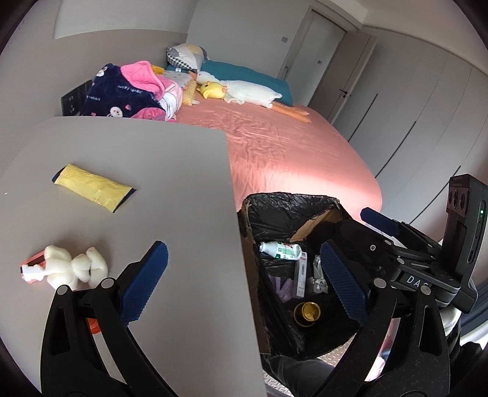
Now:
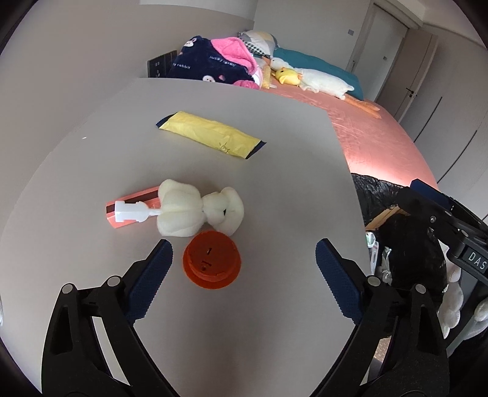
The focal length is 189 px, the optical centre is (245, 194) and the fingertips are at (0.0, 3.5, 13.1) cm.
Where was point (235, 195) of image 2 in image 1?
[97, 255]
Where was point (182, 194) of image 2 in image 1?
[55, 260]
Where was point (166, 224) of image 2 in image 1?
[52, 283]
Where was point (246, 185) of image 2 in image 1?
[116, 238]
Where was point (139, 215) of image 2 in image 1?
[38, 275]
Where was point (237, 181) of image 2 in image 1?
[108, 235]
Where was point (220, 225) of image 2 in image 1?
[89, 281]
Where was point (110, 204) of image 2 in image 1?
[21, 266]
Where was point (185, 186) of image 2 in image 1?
[59, 251]
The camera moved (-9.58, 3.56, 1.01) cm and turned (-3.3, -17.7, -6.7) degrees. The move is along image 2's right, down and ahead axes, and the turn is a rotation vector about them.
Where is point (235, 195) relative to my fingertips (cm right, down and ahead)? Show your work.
Match in image 1: (97, 255)
Lens distortion: too large to triangulate
Estimated depth ≈ 16.3 cm
Right of the camera = (x − centre x) × depth ÷ focal length = (235 − 245) × 16.3 ÷ 189 = -0.9 cm
Down from the camera = (y − centre y) × depth ÷ focal length = (195 − 194) × 16.3 ÷ 189 = 0.1 cm
Offset = (right, down, depth) − fingertips = (-0.9, 0.1, 16.3) − (0.0, 3.5, 13.1) = (-0.9, -3.4, 3.2) cm
Would closing now pinch that exact spot? no
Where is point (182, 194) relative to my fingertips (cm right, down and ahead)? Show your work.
Match in image 1: (55, 260)
Lens distortion: too large to triangulate
Estimated depth ≈ 14.5 cm
Right of the camera ≈ -5.0 cm
Down from the camera ≈ 0.0 cm
Offset = (right, down, depth) − fingertips = (-5.0, 0.0, 14.5) − (0.0, 3.5, 13.1) = (-5.0, -3.5, 1.4) cm
Would closing now pinch that exact spot? no
